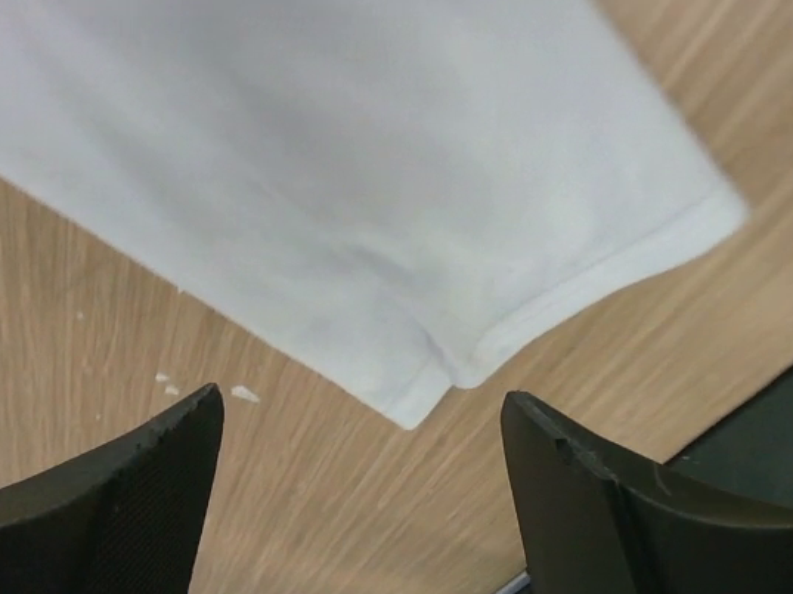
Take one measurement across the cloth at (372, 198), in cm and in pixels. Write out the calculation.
Real size ~ 27.4 cm
Edges: (36, 198), (739, 198)
Size in pixels = 739 - 36 = 703 px
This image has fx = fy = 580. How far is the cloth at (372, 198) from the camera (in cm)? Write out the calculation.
Depth = focal length * real size / size in pixels = 580 * 27.4 / 703 = 22.6 cm
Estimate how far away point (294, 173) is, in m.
0.220
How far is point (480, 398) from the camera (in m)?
0.292
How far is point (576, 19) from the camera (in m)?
0.175
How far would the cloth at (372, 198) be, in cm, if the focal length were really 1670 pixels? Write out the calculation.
Depth = focal length * real size / size in pixels = 1670 * 27.4 / 703 = 65.1 cm
